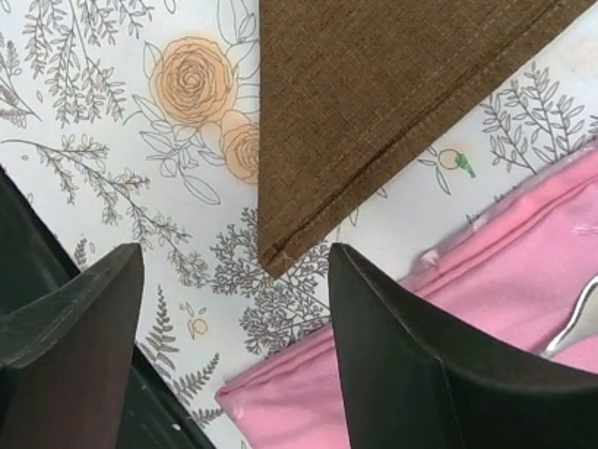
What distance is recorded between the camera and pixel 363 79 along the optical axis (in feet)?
0.74

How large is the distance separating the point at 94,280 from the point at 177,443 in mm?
218

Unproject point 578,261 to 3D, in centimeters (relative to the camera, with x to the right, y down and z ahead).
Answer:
(10.2, 1.3, 22.2)

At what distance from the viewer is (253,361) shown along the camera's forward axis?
0.28m

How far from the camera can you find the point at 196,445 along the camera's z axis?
0.985 feet

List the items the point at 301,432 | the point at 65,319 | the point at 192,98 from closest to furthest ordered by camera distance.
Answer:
the point at 65,319 → the point at 192,98 → the point at 301,432

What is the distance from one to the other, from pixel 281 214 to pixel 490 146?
0.09 meters

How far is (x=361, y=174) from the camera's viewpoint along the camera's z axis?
9.34 inches

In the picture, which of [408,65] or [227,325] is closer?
[408,65]

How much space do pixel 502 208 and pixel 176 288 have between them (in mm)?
151

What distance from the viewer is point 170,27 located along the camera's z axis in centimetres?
24.3

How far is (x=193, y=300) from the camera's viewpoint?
0.28 m

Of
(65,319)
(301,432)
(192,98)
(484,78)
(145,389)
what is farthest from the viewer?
(145,389)

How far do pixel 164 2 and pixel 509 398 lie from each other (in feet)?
0.76

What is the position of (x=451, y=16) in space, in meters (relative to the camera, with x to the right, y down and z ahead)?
(0.056, -0.077, 0.213)

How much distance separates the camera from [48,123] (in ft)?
0.89

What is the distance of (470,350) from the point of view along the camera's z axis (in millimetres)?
84

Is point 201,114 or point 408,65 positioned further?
point 201,114

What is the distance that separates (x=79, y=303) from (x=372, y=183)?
15.8cm

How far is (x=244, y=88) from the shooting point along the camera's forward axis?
0.797 feet

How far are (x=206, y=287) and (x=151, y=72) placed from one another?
0.10m

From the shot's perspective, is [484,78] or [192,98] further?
[192,98]

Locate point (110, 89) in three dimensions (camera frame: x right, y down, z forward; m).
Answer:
(-0.088, -0.063, 0.258)
